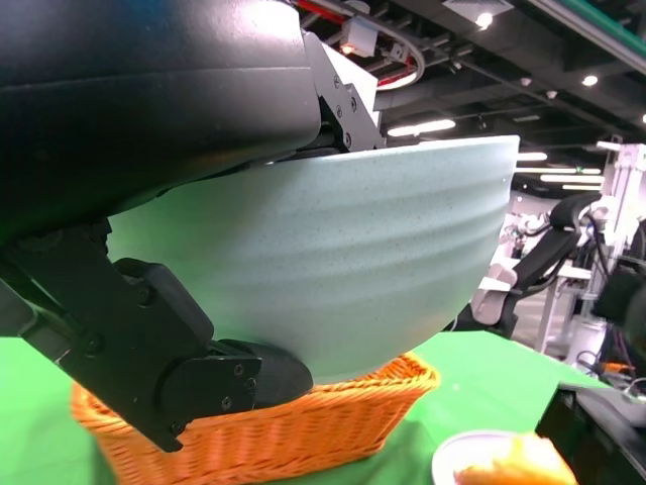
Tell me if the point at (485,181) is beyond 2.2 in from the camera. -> Yes
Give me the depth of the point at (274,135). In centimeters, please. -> 6.8 cm
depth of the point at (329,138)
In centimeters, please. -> 10.2 cm
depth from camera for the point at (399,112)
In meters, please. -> 6.530 m
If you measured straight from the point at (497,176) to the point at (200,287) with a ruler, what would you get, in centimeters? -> 8.4 cm
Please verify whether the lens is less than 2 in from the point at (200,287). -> No
